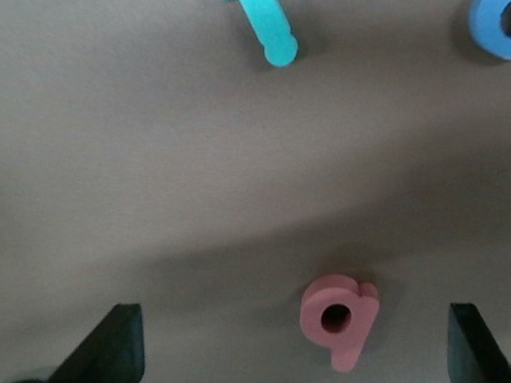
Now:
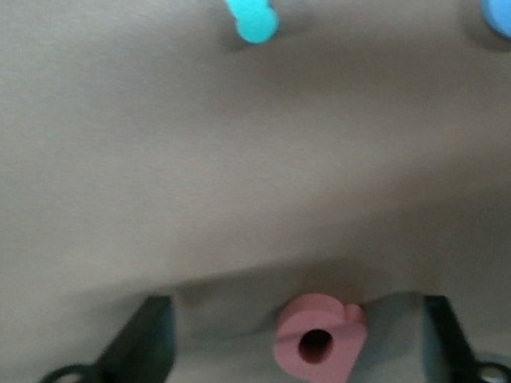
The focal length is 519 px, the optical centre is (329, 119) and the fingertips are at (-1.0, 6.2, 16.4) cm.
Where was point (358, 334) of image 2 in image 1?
[372, 307]
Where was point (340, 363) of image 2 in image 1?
[357, 332]
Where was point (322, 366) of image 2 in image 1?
[341, 335]
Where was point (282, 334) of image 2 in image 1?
[305, 308]
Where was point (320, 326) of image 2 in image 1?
[338, 302]
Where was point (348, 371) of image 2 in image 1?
[364, 339]
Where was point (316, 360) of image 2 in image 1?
[336, 330]
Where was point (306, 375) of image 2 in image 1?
[327, 343]
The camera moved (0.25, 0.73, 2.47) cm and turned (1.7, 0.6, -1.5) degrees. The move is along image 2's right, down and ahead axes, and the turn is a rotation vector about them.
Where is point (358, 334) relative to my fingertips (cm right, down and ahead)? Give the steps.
Same point in image 1: (372, 307)
Lens distortion: small
With the camera's turn undone = (372, 307) rotated by (-1.7, -0.6, 1.5) degrees = (362, 325)
Disparity in y = 325 - 334 = -9 px, too small to triangulate
Depth by eye ≈ 14.8 cm
Right of the camera = (x - centre x) · depth / focal length = (358 - 329) · 14.8 / 519 = 0.8 cm
Down from the camera = (y - centre y) · depth / focal length = (334 - 119) · 14.8 / 519 = 6.1 cm
From the fingertips = (right, down, depth) - fingertips = (0.8, 6.1, 14.8) - (-1.0, 6.2, 16.4) = (1.8, -0.1, -1.6) cm
Is that point where the fingertips would close? yes
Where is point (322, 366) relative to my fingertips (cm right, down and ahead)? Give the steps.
Same point in image 1: (341, 335)
Lens distortion: small
With the camera's turn undone = (341, 335) rotated by (-1.7, -0.6, 1.5) degrees = (330, 353)
Disparity in y = 353 - 366 = -13 px
Pixels from centre = 353 - 119 = 234 px
Depth = (focal length · move down - pixels from centre · move ahead) / disparity = (519 · 0.73 - 234 · 2.47) / (-13) = (378.87 - 577.98) / (-13) = -199.11 / (-13) = 15.3 cm
Right of the camera = (x - centre x) · depth / focal length = (322 - 329) · 15.3 / 519 = -0.2 cm
Down from the camera = (y - centre y) · depth / focal length = (366 - 119) · 15.3 / 519 = 7.3 cm
From the fingertips = (right, down, depth) - fingertips = (-0.2, 7.3, 15.3) - (-1.0, 6.2, 16.4) = (0.8, 1.1, -1.1) cm
Is that point where the fingertips would close? maybe
